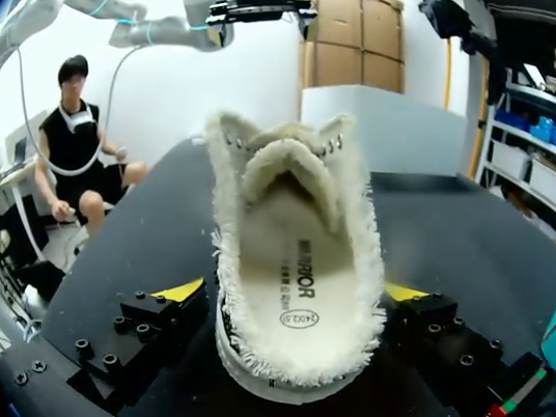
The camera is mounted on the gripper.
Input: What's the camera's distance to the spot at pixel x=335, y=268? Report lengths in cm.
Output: Its depth is about 10.5 cm.
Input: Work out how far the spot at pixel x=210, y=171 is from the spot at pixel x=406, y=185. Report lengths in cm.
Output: Somewhere around 31.0 cm.
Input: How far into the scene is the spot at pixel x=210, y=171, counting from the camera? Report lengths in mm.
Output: 333 mm or so.
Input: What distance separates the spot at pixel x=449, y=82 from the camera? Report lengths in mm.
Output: I'd say 917 mm.
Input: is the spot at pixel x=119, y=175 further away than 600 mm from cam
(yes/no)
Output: yes
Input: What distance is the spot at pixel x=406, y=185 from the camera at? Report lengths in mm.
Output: The depth is 302 mm.
